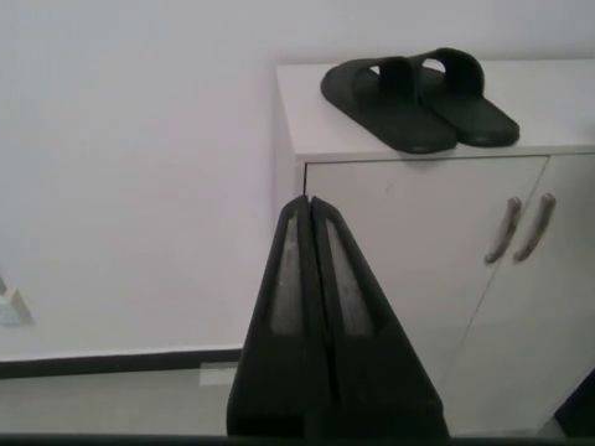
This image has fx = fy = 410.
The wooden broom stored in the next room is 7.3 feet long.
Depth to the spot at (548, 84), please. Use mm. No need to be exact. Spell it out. Five hundred twenty-two millimetres
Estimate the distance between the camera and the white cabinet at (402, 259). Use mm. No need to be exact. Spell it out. Four hundred forty-five millimetres
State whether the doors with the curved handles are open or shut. The doors are shut.
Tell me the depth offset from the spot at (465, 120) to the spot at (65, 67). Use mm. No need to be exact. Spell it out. One hundred forty-six millimetres
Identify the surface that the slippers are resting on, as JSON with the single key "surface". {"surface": "top of a white cabinet"}
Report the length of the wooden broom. The wooden broom is 7.3 feet long.
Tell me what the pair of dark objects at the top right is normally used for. Wearing on the feet
